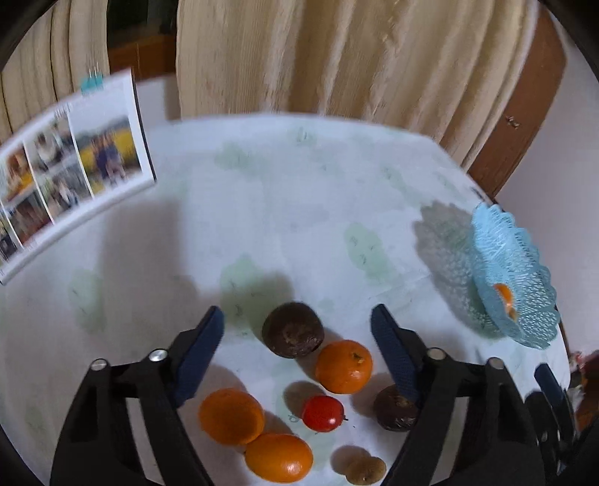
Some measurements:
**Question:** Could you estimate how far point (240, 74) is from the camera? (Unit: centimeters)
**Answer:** About 40.1 centimeters from the camera.

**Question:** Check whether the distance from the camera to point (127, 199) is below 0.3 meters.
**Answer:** yes

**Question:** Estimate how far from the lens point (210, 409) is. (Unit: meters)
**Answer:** About 0.098 meters.

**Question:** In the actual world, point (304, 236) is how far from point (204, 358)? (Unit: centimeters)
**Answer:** Looks like 15.2 centimeters.

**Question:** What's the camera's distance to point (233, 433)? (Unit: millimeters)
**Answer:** Its depth is about 91 millimeters.

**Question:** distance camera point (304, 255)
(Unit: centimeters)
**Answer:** About 20.4 centimeters from the camera.

